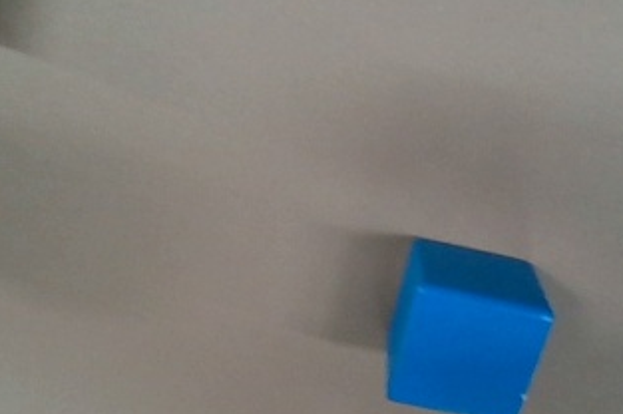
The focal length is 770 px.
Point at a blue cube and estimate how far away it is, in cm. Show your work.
Pixel: (472, 323)
Edge pixels: (453, 411), (487, 254)
Size in the image = √((487 − 453)² + (411 − 254)²) = 161 px
Actual size ≈ 6.2 cm
Depth = focal length × actual size ÷ size in the image = 770 × 6.2 ÷ 161 = 29.7 cm
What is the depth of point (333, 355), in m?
0.327
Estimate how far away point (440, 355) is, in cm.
27.6
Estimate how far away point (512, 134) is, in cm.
28.7
